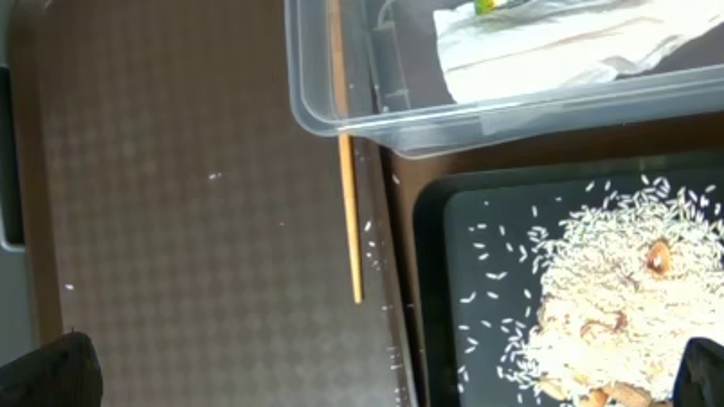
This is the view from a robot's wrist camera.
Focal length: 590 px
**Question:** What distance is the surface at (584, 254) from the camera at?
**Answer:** Roughly 13.4 in.

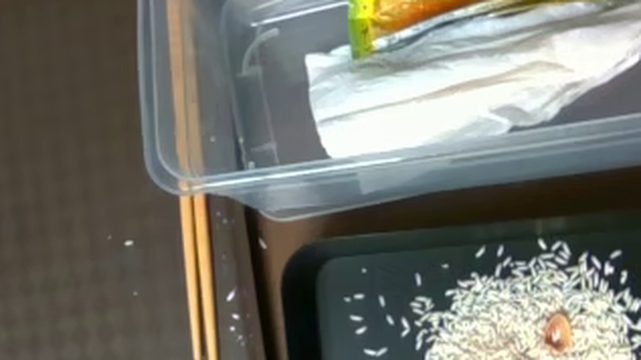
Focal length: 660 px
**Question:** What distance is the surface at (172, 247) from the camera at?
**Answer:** Roughly 15.3 in.

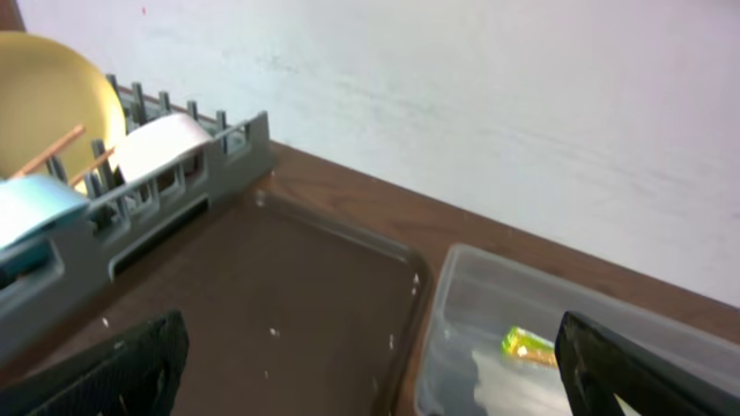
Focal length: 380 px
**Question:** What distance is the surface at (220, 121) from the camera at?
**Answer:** Roughly 21.9 in.

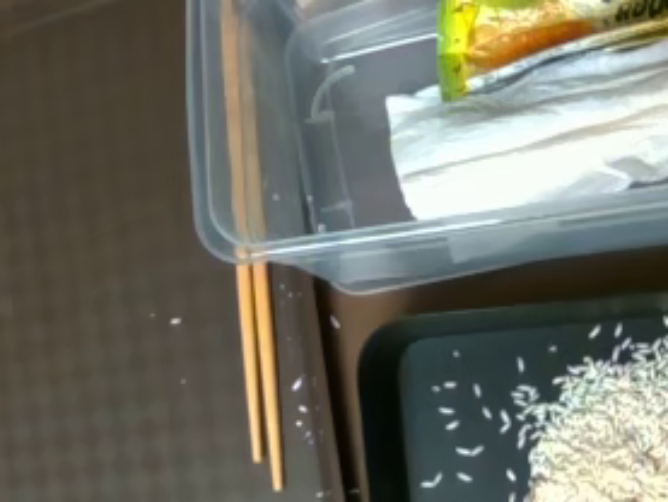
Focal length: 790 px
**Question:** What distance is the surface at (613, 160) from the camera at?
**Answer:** Roughly 12.6 in.

